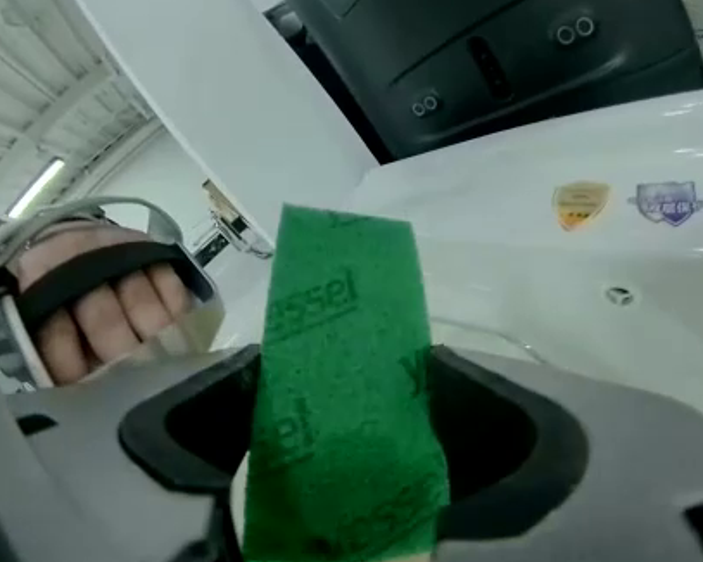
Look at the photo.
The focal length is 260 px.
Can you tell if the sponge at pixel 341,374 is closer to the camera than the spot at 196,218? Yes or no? Yes
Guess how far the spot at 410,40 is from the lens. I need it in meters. 0.258 meters
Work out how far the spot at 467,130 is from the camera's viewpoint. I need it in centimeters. 33.1 centimeters
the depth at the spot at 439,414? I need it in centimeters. 10.4 centimeters
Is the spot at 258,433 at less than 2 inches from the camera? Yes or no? No
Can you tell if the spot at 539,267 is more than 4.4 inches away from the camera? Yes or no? Yes
